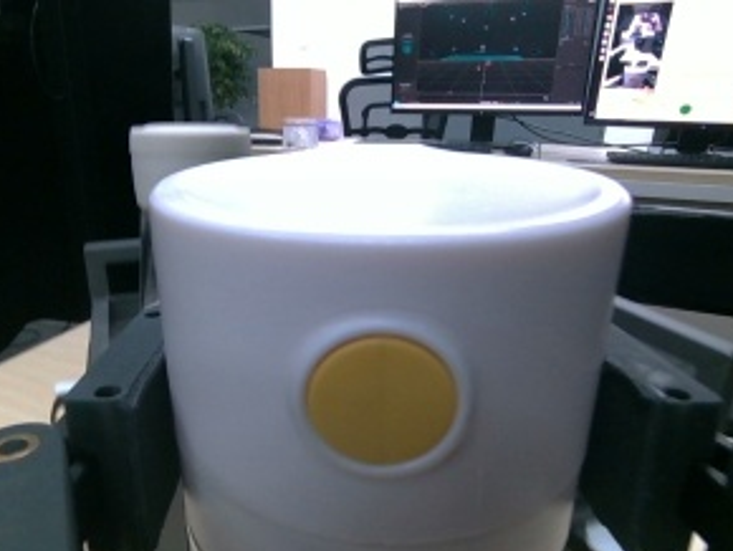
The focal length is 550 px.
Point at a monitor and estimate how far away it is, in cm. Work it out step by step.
Location: (491, 56)
Opposite edges: (395, 70), (585, 70)
Size in the image = 585 - 395 = 190 px
Real size ≈ 59.6 cm
Distance = focal length * real size / size in the image = 550 * 59.6 / 190 = 172.5 cm
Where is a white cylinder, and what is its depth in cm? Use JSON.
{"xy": [387, 274], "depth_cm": 5.3}
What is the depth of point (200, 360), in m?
0.065
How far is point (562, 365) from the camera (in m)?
0.061
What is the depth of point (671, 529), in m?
0.072
